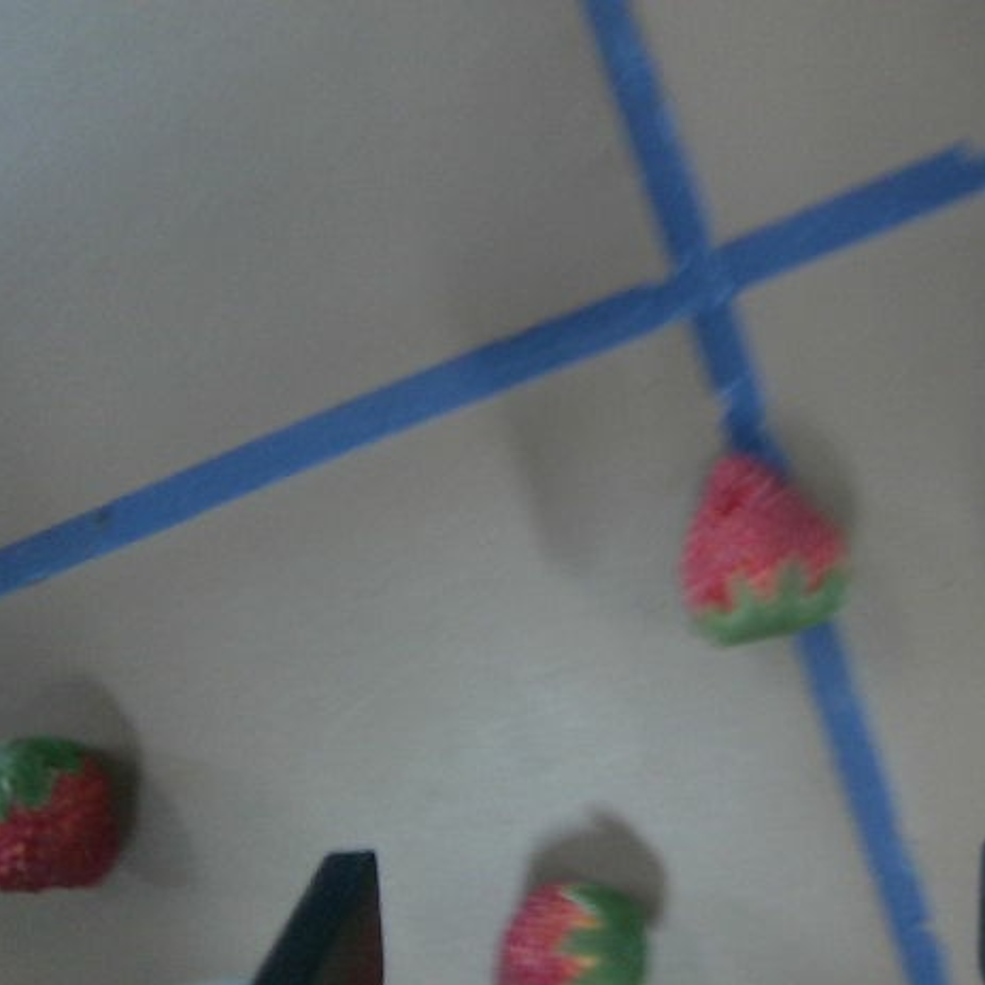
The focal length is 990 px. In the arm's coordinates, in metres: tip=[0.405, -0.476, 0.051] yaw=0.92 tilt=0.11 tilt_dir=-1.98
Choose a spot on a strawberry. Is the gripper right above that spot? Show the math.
Strawberry: at (30, 803)
Spot straight below the gripper: (684, 747)
Offset right in the image ≈ -0.139 m
Offset up in the image ≈ -0.006 m
Image right, in the arm's axes = (cos(yaw), sin(yaw)) = (cos(0.92), sin(0.92)) = (0.606, 0.796)
Image up, in the arm's axes = (-sin(yaw), cos(yaw)) = (-0.796, 0.606)
Move = offset right × image right + offset up × image up = -0.139 × (0.606, 0.796) + (-0.006) × (-0.796, 0.606) = (-0.079, -0.114) m
New position = tip + move = (0.405, -0.476) + (-0.079, -0.114) = (0.326, -0.590) m
Length of the move = √((-0.079)² + (-0.114)²) = 0.139 m
Lined up (within 0.02 m)? 0.139 ≥ 0.02, so no
